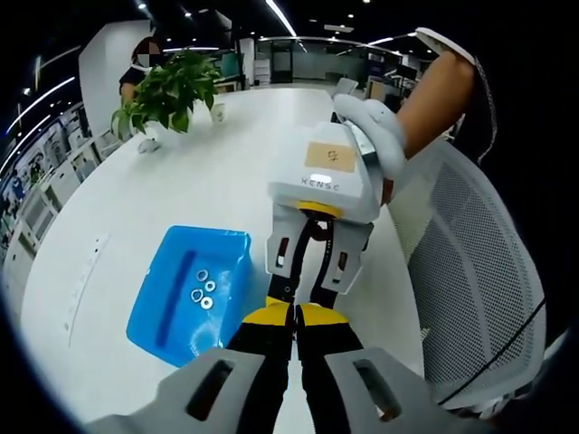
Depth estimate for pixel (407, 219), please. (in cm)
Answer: Approximately 33.0 cm.
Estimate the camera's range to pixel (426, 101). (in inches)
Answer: Approximately 5.5 in.
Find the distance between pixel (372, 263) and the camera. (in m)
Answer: Approximately 0.248 m.
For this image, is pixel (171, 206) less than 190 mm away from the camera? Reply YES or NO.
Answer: NO.
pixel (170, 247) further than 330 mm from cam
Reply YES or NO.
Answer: NO.
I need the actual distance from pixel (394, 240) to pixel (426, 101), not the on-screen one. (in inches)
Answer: Approximately 8.4 in.
